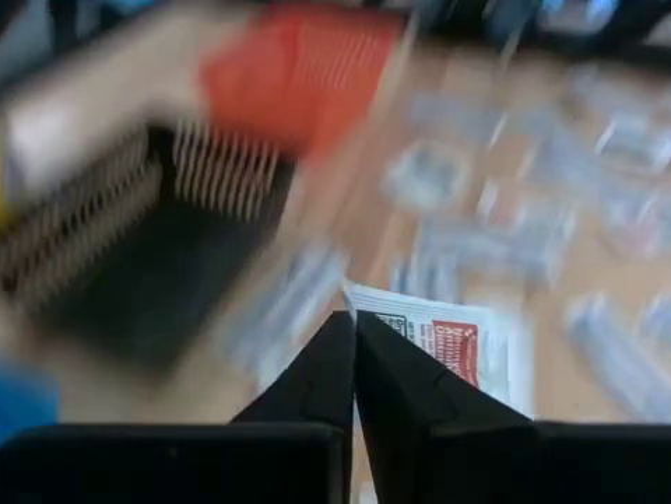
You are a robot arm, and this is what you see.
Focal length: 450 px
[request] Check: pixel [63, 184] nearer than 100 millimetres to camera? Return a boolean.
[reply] false
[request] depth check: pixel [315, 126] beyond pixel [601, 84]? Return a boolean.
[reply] false
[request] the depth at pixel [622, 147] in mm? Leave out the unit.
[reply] 400
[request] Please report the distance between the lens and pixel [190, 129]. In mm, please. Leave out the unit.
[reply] 284
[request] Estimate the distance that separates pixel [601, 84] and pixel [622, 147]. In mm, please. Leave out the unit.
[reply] 126
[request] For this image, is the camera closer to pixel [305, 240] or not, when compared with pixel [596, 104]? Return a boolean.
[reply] true
